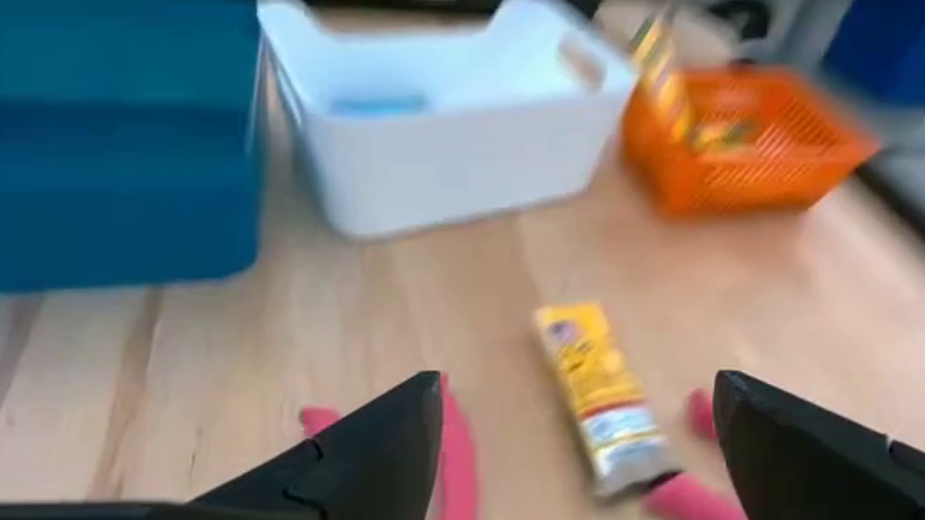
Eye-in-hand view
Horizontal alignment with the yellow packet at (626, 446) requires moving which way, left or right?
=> Right
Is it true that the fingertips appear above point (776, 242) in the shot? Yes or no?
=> No
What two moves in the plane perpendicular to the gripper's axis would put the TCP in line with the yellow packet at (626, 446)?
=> 0.032 meters to the right; 0.084 meters down
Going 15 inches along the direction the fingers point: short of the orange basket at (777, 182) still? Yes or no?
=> No
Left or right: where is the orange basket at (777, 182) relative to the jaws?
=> Right
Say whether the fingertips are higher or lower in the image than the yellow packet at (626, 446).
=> Higher
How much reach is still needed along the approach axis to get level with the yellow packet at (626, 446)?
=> 0.098 meters
